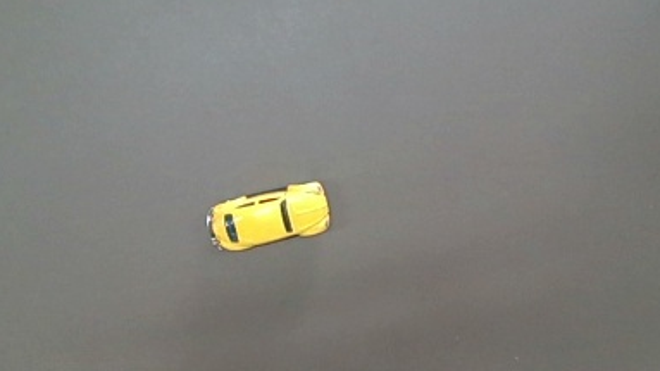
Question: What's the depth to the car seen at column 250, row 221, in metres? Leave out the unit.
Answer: 0.589

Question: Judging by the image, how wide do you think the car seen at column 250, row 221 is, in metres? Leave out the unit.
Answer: 0.046

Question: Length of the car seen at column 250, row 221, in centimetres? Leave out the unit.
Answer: 10.8

